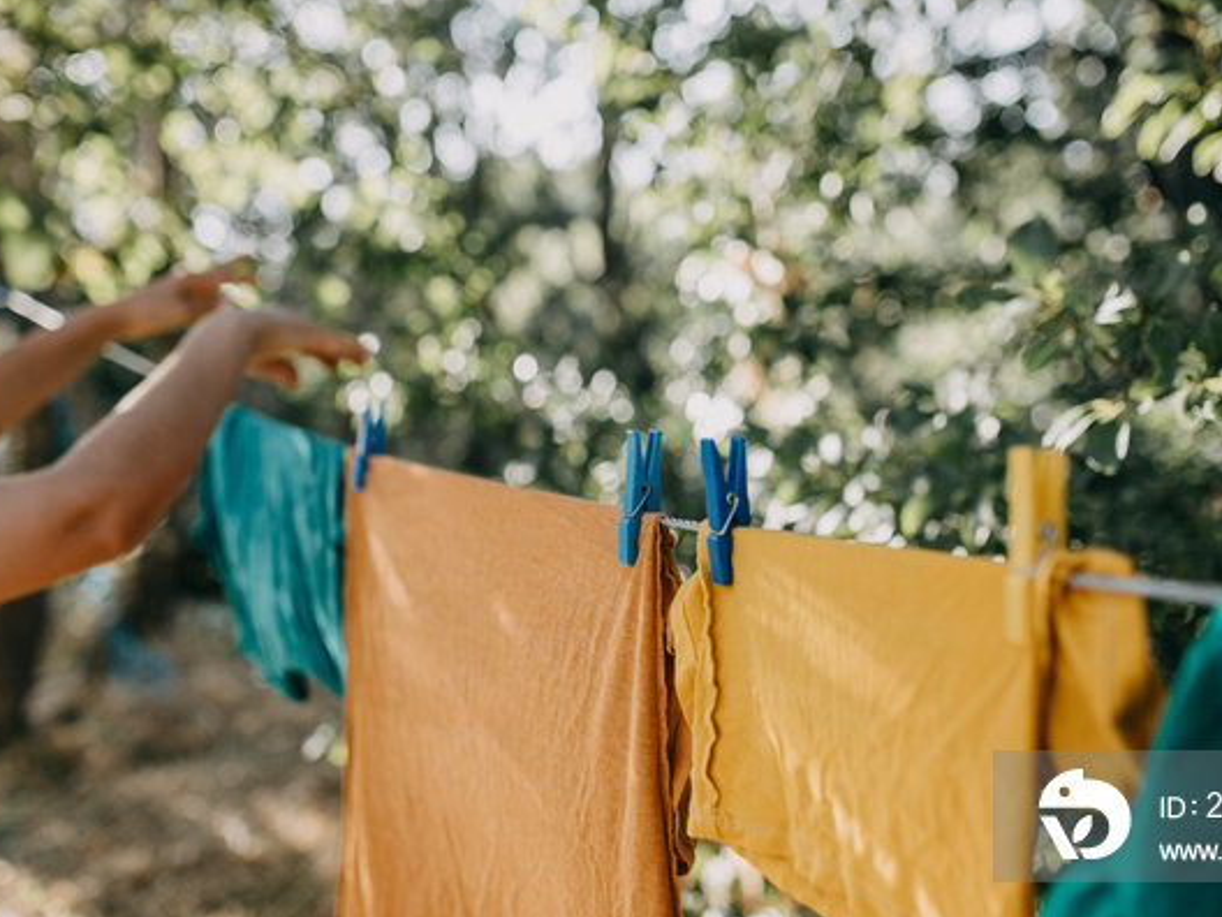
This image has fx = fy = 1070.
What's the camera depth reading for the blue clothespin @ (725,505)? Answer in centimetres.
59 cm
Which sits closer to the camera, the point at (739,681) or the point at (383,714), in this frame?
The point at (739,681)
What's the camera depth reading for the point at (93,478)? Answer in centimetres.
62 cm
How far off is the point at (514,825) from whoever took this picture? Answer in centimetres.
71 cm
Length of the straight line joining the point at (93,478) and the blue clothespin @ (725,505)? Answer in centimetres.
36 cm
